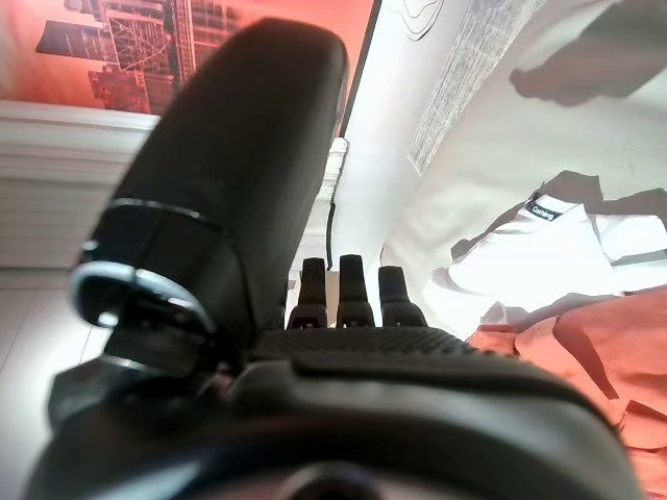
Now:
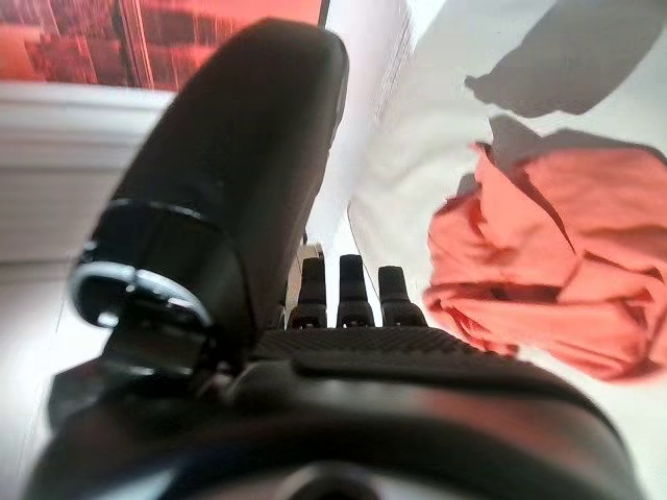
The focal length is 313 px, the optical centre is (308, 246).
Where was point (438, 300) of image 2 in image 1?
hidden
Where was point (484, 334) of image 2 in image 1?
hidden
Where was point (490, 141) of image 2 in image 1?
hidden
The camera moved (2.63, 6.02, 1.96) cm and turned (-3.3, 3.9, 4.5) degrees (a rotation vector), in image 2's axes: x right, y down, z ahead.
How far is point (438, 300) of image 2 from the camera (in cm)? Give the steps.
Same point in image 1: hidden, so can't triangulate
Depth by eye ≈ 33.3 cm
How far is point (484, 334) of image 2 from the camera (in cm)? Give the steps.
Same point in image 1: hidden, so can't triangulate
Depth by eye ≈ 31.2 cm
